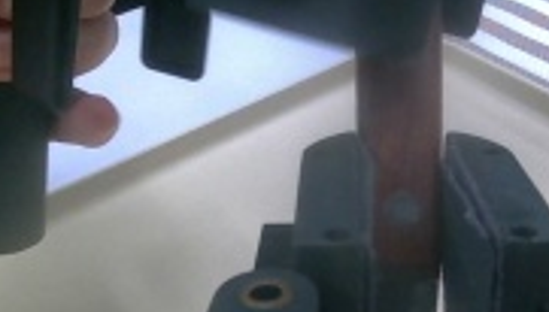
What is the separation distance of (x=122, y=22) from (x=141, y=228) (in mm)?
247

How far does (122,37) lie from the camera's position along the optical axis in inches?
17.89

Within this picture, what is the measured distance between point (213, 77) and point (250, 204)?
12.6 cm

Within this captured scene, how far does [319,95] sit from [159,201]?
92mm

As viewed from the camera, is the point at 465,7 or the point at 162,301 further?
the point at 162,301

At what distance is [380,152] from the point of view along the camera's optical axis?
0.286 feet

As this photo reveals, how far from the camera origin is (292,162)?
11.19 inches

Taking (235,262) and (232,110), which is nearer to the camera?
(235,262)

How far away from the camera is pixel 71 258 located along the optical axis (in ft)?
0.881

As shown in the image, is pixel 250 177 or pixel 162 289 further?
pixel 250 177

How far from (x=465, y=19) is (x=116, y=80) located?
1.020ft

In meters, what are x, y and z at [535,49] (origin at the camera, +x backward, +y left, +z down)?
(-0.311, -0.128, -0.052)

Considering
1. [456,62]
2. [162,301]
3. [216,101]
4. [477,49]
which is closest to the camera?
[162,301]

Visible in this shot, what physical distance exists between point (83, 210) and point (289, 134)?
94 mm

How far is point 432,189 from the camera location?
0.087 m

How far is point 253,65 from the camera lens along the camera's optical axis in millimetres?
377

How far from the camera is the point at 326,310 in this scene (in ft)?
0.247

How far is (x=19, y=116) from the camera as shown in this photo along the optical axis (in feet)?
0.681

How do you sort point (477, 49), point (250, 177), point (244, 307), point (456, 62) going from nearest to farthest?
point (244, 307)
point (250, 177)
point (456, 62)
point (477, 49)

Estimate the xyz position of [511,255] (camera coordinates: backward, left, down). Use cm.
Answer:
(-7.0, -2.6, 1.1)

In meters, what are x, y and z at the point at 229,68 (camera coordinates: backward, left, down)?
(-0.379, 0.025, -0.050)

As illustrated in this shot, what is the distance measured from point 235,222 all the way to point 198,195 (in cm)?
2.8

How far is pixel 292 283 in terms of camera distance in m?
0.070
